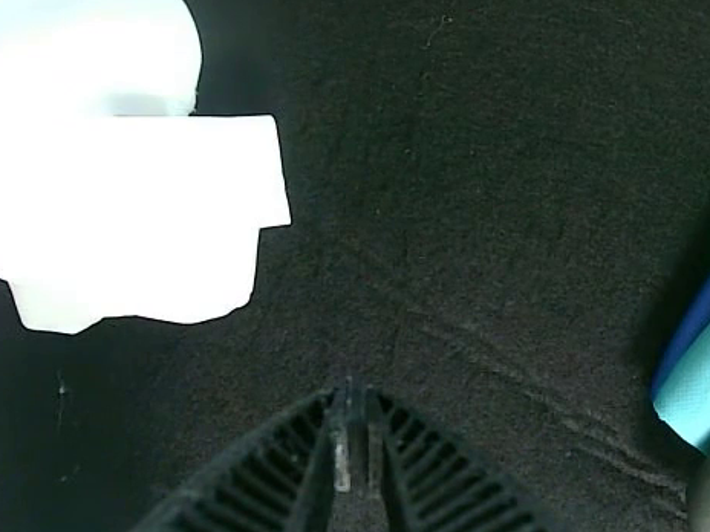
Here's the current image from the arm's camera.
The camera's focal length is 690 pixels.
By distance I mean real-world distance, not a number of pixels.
point 592,94 distance from point 669,505 - 17.5 cm
dist point 652,103 to point 603,220 - 5.0 cm
point 603,220 z distance from camera - 27.2 cm
3D dist point 462,182 to point 485,324 - 5.7 cm
